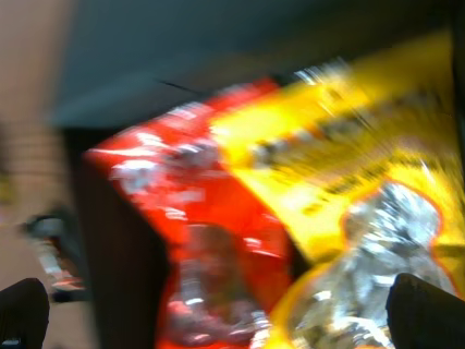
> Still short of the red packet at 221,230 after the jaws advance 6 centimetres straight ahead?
yes
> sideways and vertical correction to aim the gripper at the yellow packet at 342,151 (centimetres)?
5.7 to the right; 1.4 up
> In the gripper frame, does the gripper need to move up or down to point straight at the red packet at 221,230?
down
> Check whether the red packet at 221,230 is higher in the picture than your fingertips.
yes
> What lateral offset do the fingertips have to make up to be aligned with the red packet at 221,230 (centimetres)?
0.3 to the right
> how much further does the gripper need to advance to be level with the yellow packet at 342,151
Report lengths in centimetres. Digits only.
7.8
